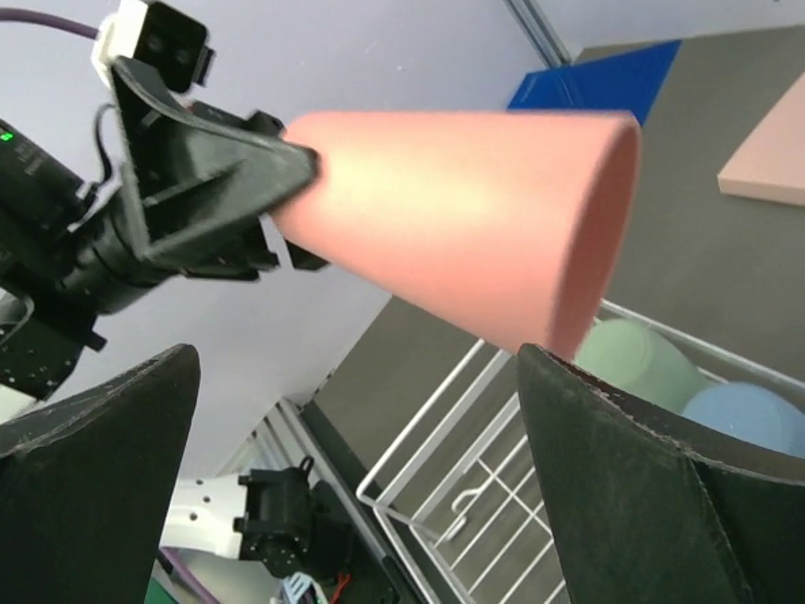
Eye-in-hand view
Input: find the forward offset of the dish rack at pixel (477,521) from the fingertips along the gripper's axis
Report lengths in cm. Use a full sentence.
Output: Ignoring sideways offset, the dish rack is ahead of the fingertips along the gripper's pointing direction by 7.1 centimetres.
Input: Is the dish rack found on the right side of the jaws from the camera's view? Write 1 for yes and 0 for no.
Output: 1
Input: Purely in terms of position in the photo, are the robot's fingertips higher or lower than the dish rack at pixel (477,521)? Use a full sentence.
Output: In the photo, the robot's fingertips appear higher than the dish rack at pixel (477,521).
